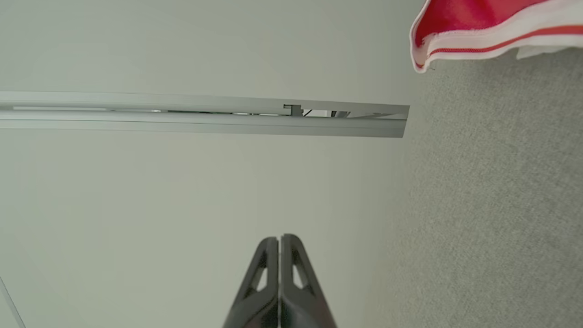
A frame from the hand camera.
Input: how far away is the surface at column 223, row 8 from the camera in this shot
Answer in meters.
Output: 0.503 meters
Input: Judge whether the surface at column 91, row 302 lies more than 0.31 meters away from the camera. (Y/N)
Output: Y
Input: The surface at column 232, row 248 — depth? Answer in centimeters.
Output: 65.6 centimeters
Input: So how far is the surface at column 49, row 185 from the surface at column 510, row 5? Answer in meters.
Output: 0.691 meters
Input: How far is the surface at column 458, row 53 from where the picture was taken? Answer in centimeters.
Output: 19.9 centimeters
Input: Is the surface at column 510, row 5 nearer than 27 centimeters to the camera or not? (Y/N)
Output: Y
